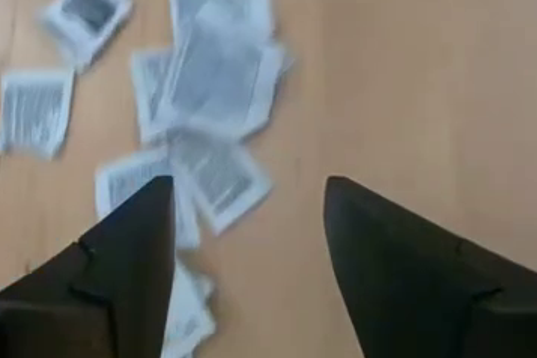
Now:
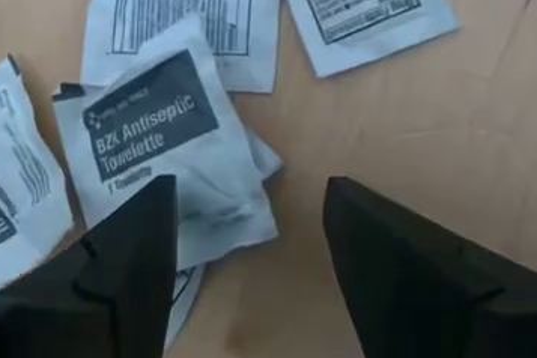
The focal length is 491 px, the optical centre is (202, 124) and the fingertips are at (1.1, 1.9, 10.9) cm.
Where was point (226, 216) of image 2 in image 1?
[194, 322]
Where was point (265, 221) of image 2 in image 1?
[210, 323]
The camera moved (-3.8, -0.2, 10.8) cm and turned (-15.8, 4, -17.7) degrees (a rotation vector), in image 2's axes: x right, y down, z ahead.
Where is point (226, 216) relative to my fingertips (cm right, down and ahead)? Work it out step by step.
In image 1: (194, 322)
Lens distortion: small
Without the rotation = (194, 322) rotated by (15.8, -4, 17.7) degrees = (125, 164)
Parallax in x = 125 - 226 = -101 px
Pixels from centre = 125 - 202 = -77 px
Depth = (focal length * move right - pixels from centre * move ahead) / parallax = (491 * (-3.8) - (-77) * 10.8) / (-101) = (-1865.8 - (-831.6)) / (-101) = -1034.2 / (-101) = 10.2 cm
Right of the camera = (x - centre x) * depth / focal length = (226 - 202) * 10.2 / 491 = 0.5 cm
Down from the camera = (y - centre y) * depth / focal length = (216 - 124) * 10.2 / 491 = 1.9 cm
Offset = (right, down, depth) - fingertips = (0.5, 1.9, 10.2) - (1.1, 1.9, 10.9) = (-0.6, 0.0, -0.7) cm
Between the fingers? yes
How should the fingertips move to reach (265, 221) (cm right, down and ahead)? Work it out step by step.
In image 1: (210, 323)
Lens distortion: small
Without the rotation = (210, 323) rotated by (15.8, -4, 17.7) degrees = (139, 169)
Parallax in x = 139 - 265 = -126 px
Pixels from centre = 139 - 202 = -63 px
Depth = (focal length * move right - pixels from centre * move ahead) / parallax = (491 * (-3.8) - (-63) * 10.8) / (-126) = (-1865.8 - (-680.4)) / (-126) = -1185.4 / (-126) = 9.4 cm
Right of the camera = (x - centre x) * depth / focal length = (265 - 202) * 9.4 / 491 = 1.2 cm
Down from the camera = (y - centre y) * depth / focal length = (221 - 124) * 9.4 / 491 = 1.9 cm
Offset = (right, down, depth) - fingertips = (1.2, 1.9, 9.4) - (1.1, 1.9, 10.9) = (0.1, 0.0, -1.5) cm
Between the fingers? yes
